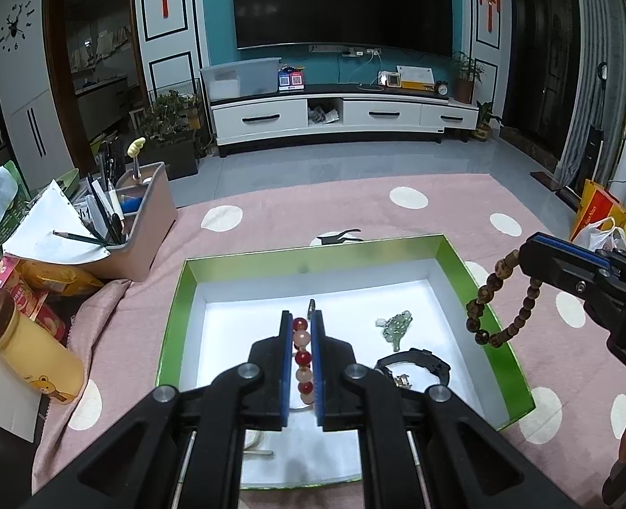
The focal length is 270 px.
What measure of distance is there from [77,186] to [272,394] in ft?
1.64

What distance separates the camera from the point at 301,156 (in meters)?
1.65

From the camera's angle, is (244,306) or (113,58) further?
(113,58)

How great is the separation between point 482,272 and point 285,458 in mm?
329

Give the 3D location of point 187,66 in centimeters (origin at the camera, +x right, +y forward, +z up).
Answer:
(-85.4, 141.0, 129.6)

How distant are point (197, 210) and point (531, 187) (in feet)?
6.78

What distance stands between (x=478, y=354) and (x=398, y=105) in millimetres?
1851

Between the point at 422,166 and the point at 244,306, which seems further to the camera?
the point at 422,166

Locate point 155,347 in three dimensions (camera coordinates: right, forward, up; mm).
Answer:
(-174, 254, -105)

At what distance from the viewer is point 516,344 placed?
24.3 cm

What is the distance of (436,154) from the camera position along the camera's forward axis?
1.72m

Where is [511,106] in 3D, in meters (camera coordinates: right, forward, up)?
(2.060, 1.936, 1.488)

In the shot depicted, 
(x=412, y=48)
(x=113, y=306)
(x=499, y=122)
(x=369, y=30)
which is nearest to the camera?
(x=113, y=306)

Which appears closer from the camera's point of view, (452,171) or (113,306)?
(113,306)

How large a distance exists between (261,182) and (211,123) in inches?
22.08

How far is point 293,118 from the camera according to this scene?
1.58 meters

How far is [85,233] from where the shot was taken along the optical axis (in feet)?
0.83

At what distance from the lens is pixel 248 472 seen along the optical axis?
0.551ft

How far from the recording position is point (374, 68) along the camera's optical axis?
5.499 ft

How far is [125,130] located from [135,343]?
364.3 cm

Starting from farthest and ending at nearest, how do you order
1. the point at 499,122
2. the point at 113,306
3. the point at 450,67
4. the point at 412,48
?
the point at 499,122 > the point at 450,67 > the point at 412,48 > the point at 113,306

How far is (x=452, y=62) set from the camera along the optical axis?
1657 mm

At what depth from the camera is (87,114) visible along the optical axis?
180.6 cm
